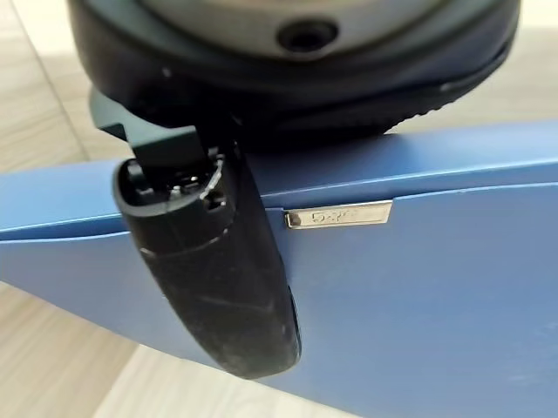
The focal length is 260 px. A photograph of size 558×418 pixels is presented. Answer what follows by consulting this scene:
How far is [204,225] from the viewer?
6.0 centimetres

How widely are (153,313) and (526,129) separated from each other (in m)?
0.15

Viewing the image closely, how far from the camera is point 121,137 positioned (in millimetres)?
62

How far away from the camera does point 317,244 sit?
8.9 centimetres

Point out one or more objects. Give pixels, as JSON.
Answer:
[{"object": "flat blue plastic folder", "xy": [411, 296]}]

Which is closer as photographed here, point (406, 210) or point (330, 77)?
point (330, 77)

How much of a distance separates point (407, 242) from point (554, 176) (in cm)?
4.0

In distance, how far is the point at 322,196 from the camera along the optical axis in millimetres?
78

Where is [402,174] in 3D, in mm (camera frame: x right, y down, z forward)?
(35, -12, 73)

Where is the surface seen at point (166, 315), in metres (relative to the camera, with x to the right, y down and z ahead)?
(-0.051, 0.045, 0.122)

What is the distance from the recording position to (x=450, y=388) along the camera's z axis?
0.15m

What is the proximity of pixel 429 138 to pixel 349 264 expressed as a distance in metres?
0.05

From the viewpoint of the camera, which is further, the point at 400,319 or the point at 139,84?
the point at 400,319

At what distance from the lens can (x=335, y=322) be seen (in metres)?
0.12

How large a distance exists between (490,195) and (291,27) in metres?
0.07

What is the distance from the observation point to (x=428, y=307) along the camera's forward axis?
109 mm

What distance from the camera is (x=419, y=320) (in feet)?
0.38
